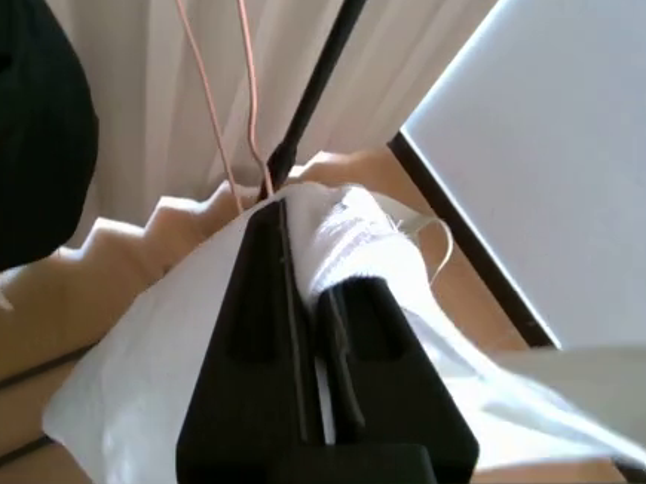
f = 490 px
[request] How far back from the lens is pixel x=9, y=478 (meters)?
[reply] 0.972
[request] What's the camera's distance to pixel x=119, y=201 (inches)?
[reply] 47.8
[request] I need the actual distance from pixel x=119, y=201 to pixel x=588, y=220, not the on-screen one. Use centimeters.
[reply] 123.2
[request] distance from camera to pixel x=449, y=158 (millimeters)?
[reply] 1672
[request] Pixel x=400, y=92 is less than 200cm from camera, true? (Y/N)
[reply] Y.
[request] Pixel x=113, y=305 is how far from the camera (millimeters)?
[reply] 1236
